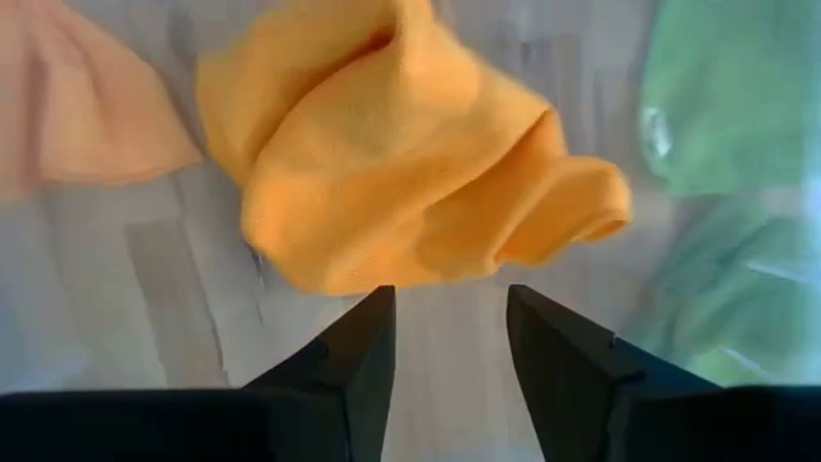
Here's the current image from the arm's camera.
What forward distance along the gripper's pointing direction separates the fingertips from the orange towel near x=391, y=153 (cm)? Answer in a sentence.
Answer:
The forward distance from the fingertips along the approach axis to the orange towel near x=391, y=153 is 8.9cm.
From the wrist cam's point of view, where is the bright green microfiber towel near x=731, y=90 relative to the gripper's aim, horizontally and vertically (cm)? Answer in a sentence.
Answer:
To center the bright green microfiber towel near x=731, y=90 on the tool axis, the gripper moves 18.7cm right and 4.8cm up.
How far ahead of your fingertips is the bright green microfiber towel near x=731, y=90, counting only the way the gripper faces (cm)? Answer in a sentence.
Answer:
Along the gripper's pointing direction, the bright green microfiber towel near x=731, y=90 lies ahead of the fingertips by 18.0cm.
Does the direction the gripper faces take it within 5cm of the orange towel near x=391, y=153? Yes or no?
Answer:
yes
